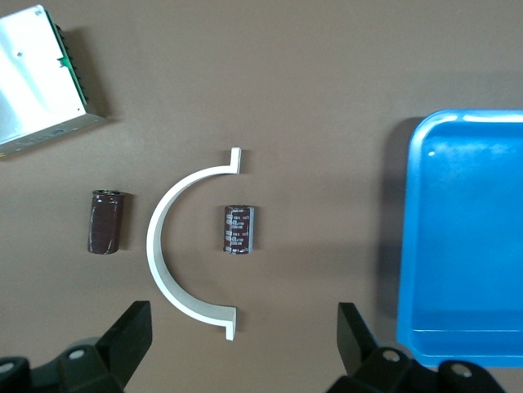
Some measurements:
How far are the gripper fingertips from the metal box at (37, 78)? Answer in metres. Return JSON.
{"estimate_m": 0.28}
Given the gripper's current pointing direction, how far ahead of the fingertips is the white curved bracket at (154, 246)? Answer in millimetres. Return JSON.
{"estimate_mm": 157}
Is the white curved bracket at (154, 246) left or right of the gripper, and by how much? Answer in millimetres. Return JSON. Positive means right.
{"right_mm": -101}
